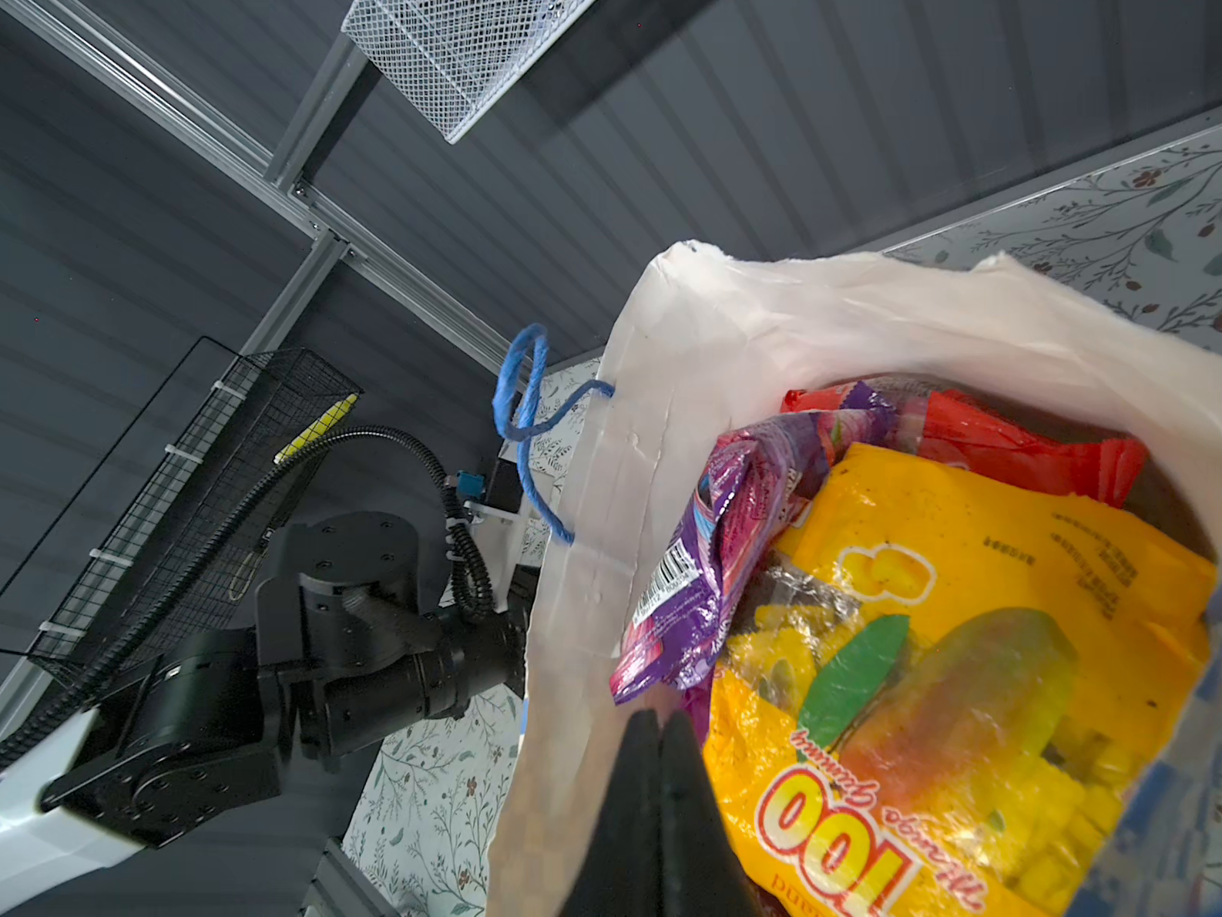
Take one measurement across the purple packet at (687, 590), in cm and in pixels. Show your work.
Actual size: about 16.4 cm
Endpoints: (612, 692), (822, 410)
Apparent size = sqrt((822 - 612)^2 + (692 - 410)^2) = 352 px
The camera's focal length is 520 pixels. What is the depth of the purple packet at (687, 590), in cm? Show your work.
Distance from the camera = focal length * actual size / apparent size = 520 * 16.4 / 352 = 24.2 cm
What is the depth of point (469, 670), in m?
0.31
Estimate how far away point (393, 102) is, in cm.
60.7
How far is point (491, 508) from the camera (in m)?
0.35
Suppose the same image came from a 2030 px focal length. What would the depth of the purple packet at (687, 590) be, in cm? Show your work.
Distance from the camera = focal length * actual size / apparent size = 2030 * 16.4 / 352 = 94.6 cm
